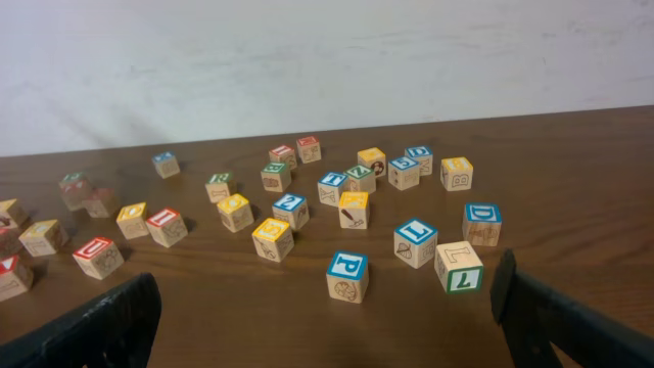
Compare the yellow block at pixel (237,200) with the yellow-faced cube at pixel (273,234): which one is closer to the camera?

The yellow-faced cube, it seems.

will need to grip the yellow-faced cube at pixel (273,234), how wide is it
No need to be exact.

Best guess: 5 centimetres.

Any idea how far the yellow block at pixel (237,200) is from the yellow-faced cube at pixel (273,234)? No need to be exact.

Around 8 centimetres, point to point.

